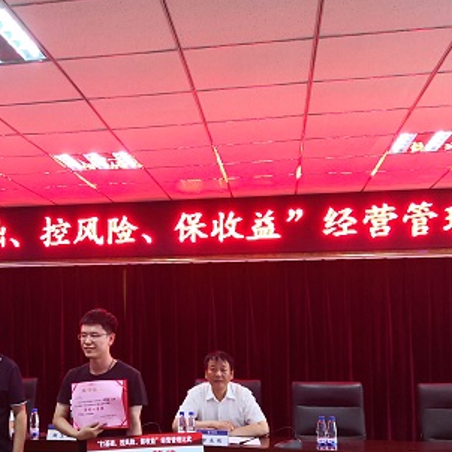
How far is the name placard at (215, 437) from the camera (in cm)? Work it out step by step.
Opposite edges: (197, 431), (228, 444)
Real size ≈ 20.8 cm
Apparent size = √((228 - 197)² + (444 - 431)²) = 34 px
Focal length ≈ 700 px
Depth = focal length × real size / apparent size = 700 × 20.8 / 34 = 428.2 cm
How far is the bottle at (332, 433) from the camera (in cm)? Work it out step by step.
Opposite edges: (332, 415), (332, 450)
Real size ≈ 20.4 cm
Apparent size = 450 - 415 = 35 px
Depth = focal length × real size / apparent size = 700 × 20.4 / 35 = 408.0 cm
